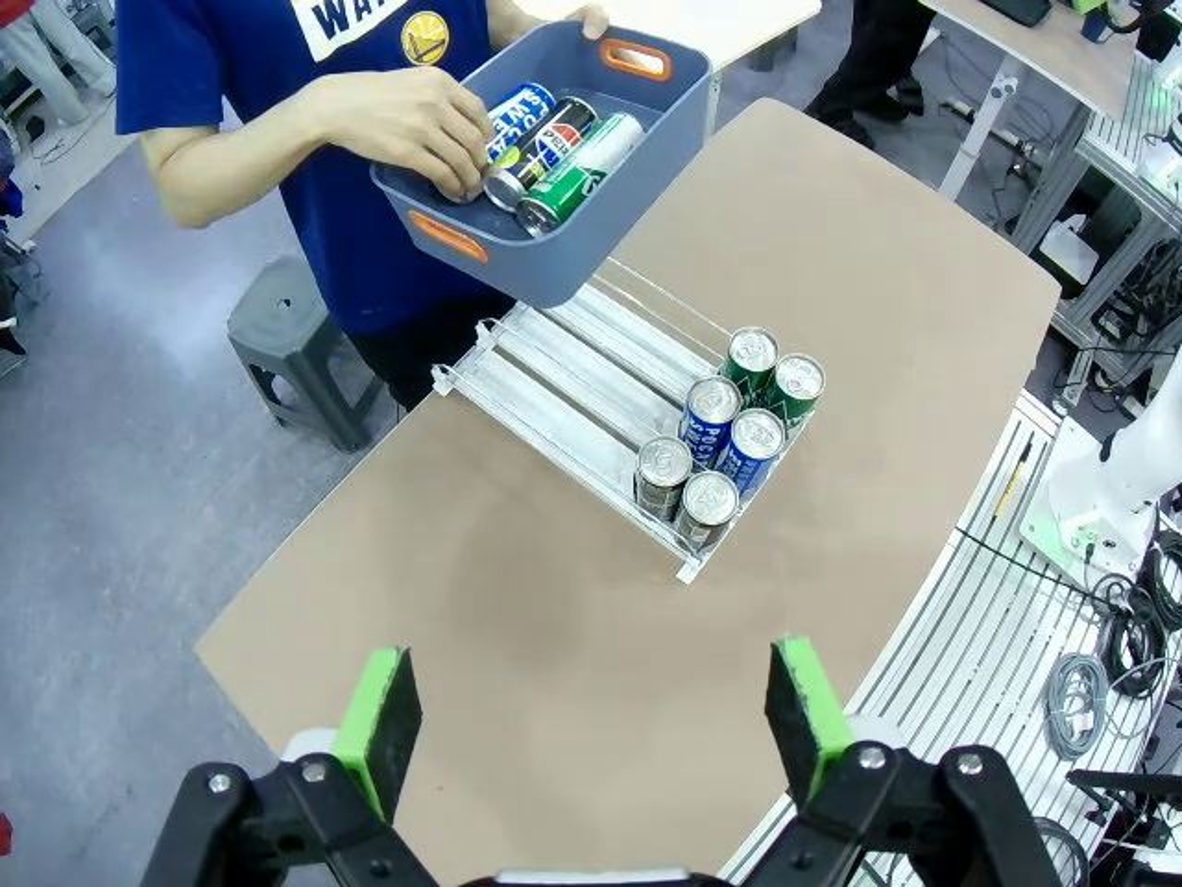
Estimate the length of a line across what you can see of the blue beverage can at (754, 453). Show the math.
Real size: about 4.5 cm
Opposite edges: (729, 438), (770, 463)
Size in the image = sqrt((770 - 729)^2 + (463 - 438)^2) = 48 px
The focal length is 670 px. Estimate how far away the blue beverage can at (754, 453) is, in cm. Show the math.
Depth = focal length * real size / size in the image = 670 * 4.5 / 48 = 62.8 cm
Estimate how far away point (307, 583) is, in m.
0.699
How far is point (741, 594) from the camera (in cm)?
69.0
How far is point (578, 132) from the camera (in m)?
0.543
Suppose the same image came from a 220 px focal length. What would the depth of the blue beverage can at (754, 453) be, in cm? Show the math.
Depth = focal length * real size / size in the image = 220 * 4.5 / 48 = 20.6 cm
